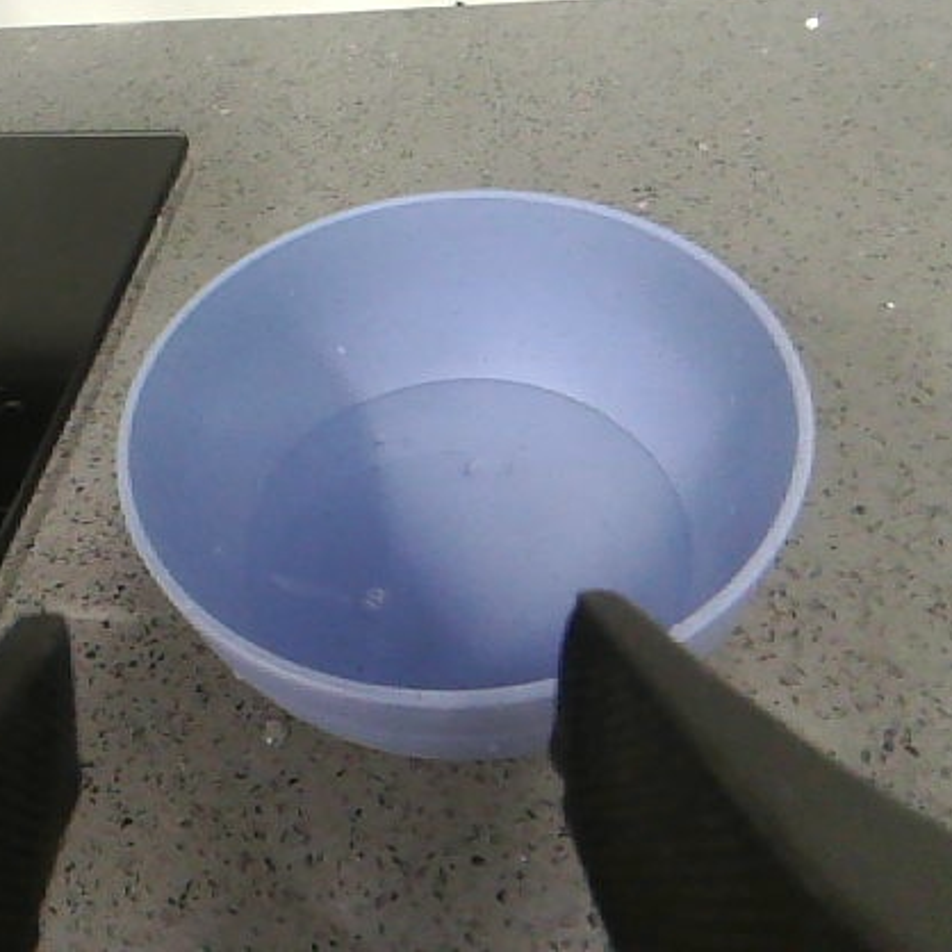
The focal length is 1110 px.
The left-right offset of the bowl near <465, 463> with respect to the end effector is 4.2cm right.
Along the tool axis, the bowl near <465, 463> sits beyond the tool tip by 18.2cm.
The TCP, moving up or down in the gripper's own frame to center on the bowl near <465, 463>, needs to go 5.9cm down.
